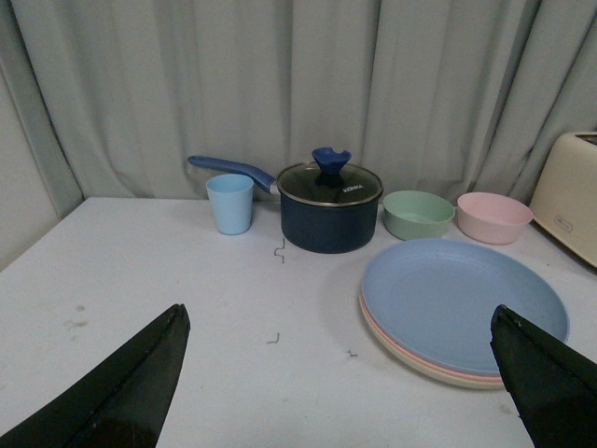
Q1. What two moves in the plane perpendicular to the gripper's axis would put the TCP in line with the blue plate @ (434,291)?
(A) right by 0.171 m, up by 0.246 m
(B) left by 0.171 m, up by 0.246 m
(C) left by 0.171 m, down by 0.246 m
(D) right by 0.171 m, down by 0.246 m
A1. D

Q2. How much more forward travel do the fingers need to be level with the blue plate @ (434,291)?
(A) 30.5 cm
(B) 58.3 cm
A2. A

